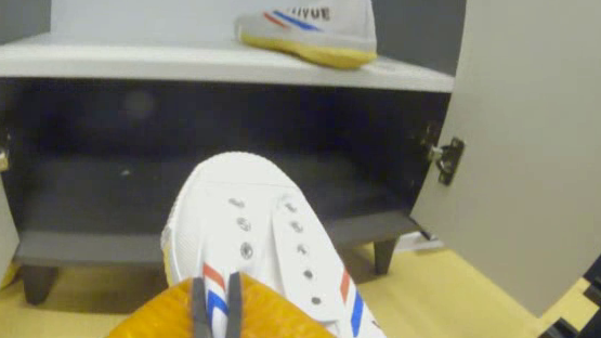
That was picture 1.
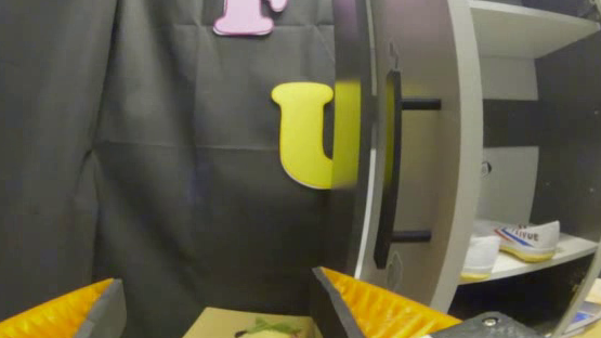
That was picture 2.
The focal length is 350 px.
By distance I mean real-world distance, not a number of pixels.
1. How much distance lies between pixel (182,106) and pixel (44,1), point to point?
It comes to 623mm.
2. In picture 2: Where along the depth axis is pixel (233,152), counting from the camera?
About 1139mm from the camera.
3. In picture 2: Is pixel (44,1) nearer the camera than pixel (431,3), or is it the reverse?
Pixel (431,3) is nearer the lens.
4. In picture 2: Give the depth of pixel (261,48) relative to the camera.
Looks like 1155mm.
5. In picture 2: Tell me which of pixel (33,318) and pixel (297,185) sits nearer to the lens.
Pixel (33,318) sits closer.
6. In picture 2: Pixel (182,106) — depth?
About 1127mm from the camera.
